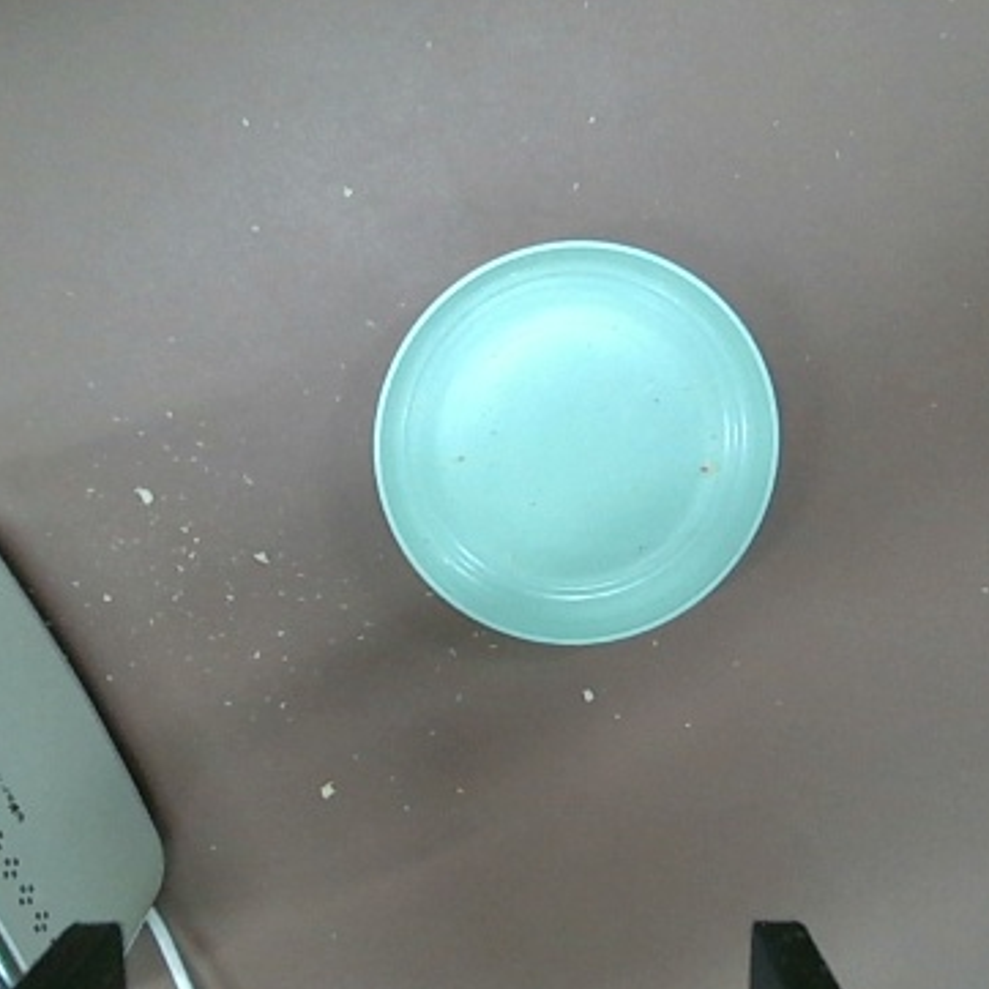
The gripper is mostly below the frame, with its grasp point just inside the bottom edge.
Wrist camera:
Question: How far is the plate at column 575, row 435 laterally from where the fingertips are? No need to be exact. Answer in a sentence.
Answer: The left/right gap between the gripper fingers and the plate at column 575, row 435 measures 4 cm to the right.

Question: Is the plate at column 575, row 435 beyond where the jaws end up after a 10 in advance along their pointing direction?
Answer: yes

